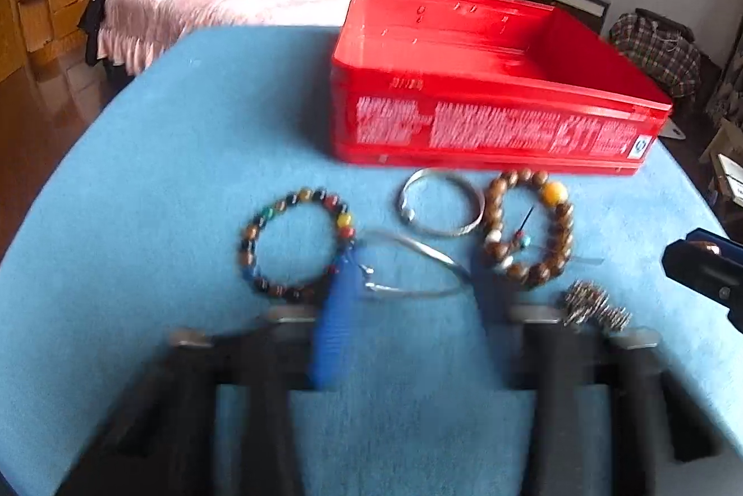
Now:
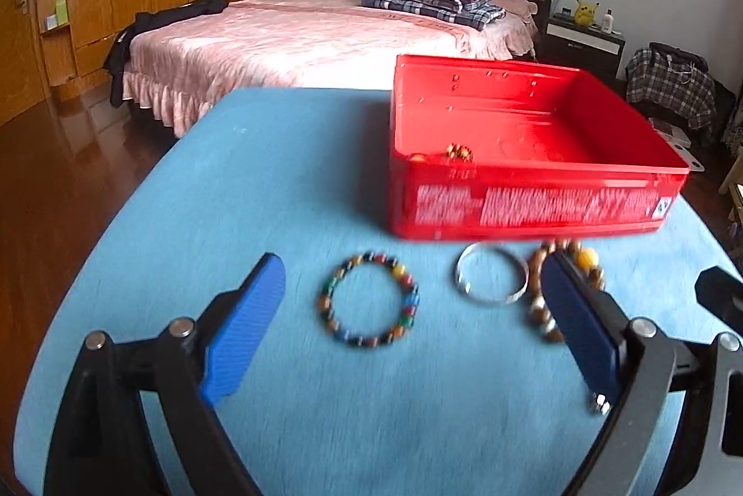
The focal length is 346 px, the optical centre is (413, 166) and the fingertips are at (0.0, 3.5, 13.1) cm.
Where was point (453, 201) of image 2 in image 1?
[398, 117]
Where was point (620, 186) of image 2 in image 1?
[592, 114]
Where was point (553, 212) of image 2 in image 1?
[514, 137]
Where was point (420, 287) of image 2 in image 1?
[357, 215]
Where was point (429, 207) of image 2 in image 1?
[370, 123]
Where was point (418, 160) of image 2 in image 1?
[357, 67]
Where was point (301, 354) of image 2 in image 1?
[208, 296]
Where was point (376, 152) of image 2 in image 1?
[323, 71]
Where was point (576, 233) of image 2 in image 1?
[541, 165]
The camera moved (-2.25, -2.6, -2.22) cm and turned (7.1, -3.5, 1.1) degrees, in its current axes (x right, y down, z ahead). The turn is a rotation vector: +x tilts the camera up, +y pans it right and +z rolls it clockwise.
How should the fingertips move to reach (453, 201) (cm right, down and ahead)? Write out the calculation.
Same point in image 1: (398, 117)
Lens distortion: small
With the camera's turn undone = (398, 117) rotated by (-7.1, 3.5, -1.1) degrees = (419, 160)
Disparity in y = 160 - 201 = -41 px
Pixels from centre = 160 - 166 = -6 px
Depth = (focal length · move down - pixels from centre · move ahead) / disparity = (346 · (-2.6) - (-6) · (-2.22)) / (-41) = (-899.6 - 13.32) / (-41) = -912.92 / (-41) = 22.3 cm
Right of the camera = (x - centre x) · depth / focal length = (453 - 413) · 22.3 / 346 = 2.6 cm
Down from the camera = (y - centre y) · depth / focal length = (201 - 166) · 22.3 / 346 = 2.3 cm
Offset = (right, down, depth) - fingertips = (2.6, 2.3, 22.3) - (0.0, 3.5, 13.1) = (2.6, -1.2, 9.2) cm
Would closing now pinch that exact spot? no
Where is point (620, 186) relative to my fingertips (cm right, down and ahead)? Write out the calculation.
Same point in image 1: (592, 114)
Lens distortion: too large to triangulate
Estimated depth ≈ 21.8 cm
Right of the camera ≈ 15.0 cm
Down from the camera ≈ 1.4 cm
Offset = (right, down, depth) - fingertips = (15.0, 1.4, 21.8) - (0.0, 3.5, 13.1) = (15.0, -2.1, 8.7) cm
Would closing now pinch that exact spot? no
